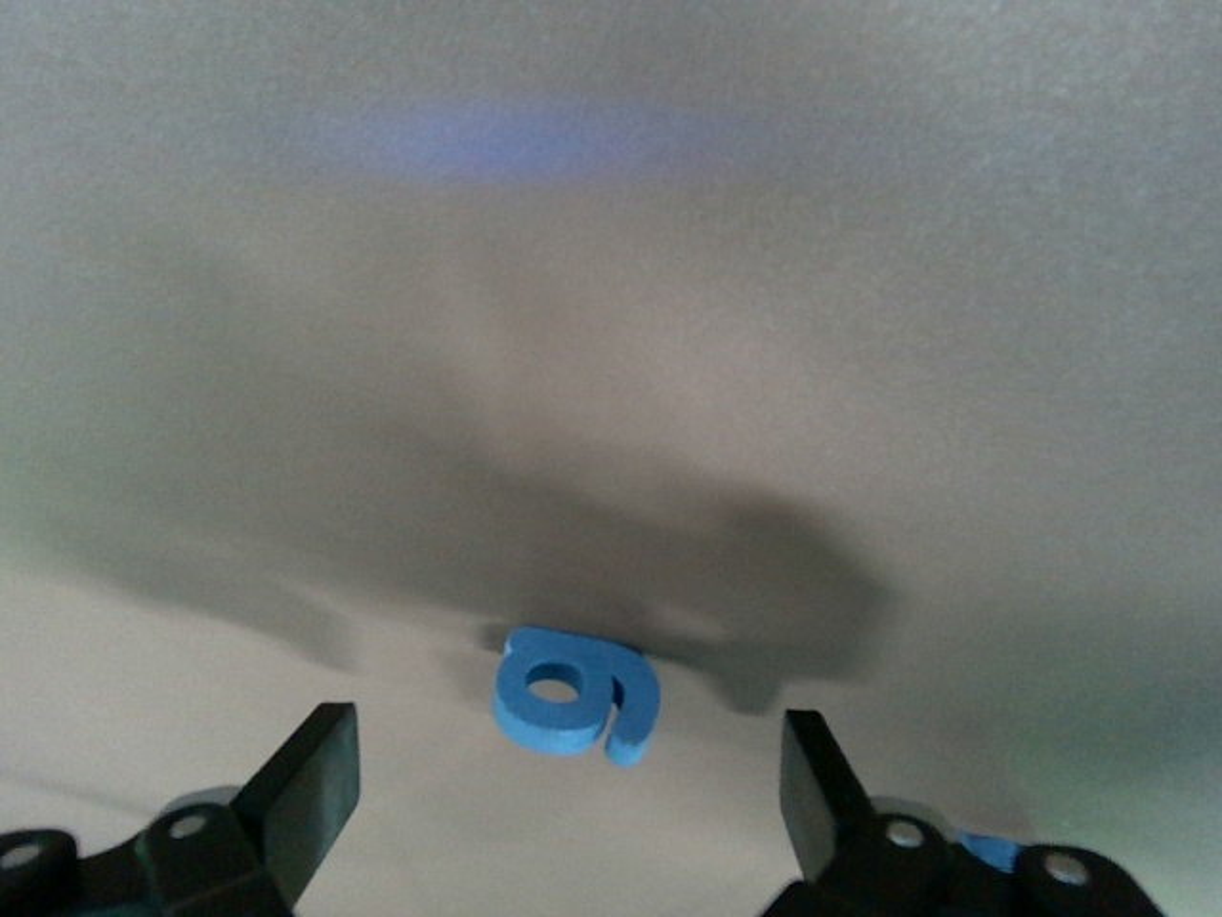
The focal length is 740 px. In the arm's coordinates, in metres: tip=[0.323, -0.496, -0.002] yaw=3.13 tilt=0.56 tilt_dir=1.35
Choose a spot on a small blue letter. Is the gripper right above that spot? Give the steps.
Small blue letter: pixel (608, 677)
Going straight down, the gripper lands at: (576, 713)
Gap right in the picture ≈ 0.009 m
Gap up in the picture ≈ 0.026 m
Picture right, in the arm's axes = (cos(yaw), sin(yaw)) = (cos(3.13), sin(3.13)) = (-1.000, 0.012)
Picture up, in the arm's axes = (-sin(yaw), cos(yaw)) = (-0.012, -1.000)
Move = gap right × picture right + gap up × picture up = 0.009 × (-1.000, 0.012) + 0.026 × (-0.012, -1.000) = (-0.009, -0.026) m
Goal = tip + move = (0.323, -0.496) + (-0.009, -0.026) = (0.314, -0.522) m
Distance to move = √((-0.009)² + (-0.026)²) = 0.028 m
Lined up (within 0.02 m)? 0.028 ≥ 0.02, so no
